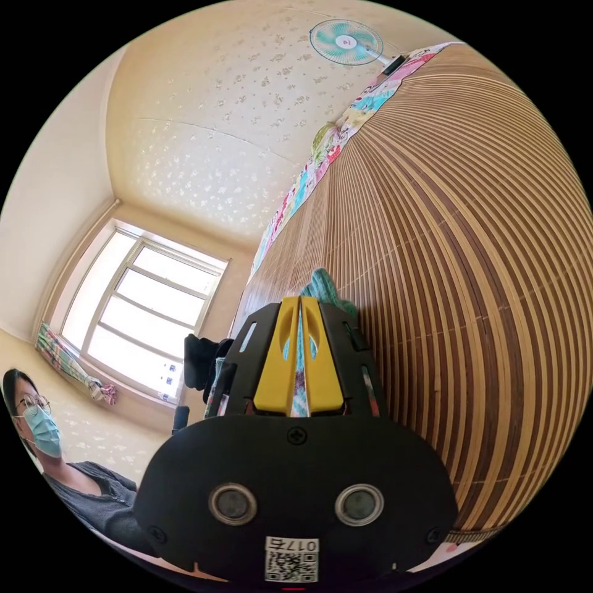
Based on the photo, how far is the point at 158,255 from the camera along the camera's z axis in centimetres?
174.4

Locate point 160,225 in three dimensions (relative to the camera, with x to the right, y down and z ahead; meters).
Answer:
(-1.716, -0.964, 1.632)

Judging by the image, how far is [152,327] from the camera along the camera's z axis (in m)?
1.482

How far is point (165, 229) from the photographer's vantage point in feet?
5.448

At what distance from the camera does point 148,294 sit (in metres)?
1.560

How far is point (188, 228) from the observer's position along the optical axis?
1.792m

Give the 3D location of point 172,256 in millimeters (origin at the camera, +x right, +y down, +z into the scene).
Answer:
(-1571, -572, 1804)

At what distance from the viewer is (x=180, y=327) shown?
1620 millimetres

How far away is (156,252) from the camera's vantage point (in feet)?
5.708

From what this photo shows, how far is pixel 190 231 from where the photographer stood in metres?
1.797

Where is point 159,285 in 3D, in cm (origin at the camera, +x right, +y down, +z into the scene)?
(-163.3, -19.9, 165.1)

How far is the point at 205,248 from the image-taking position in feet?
6.040
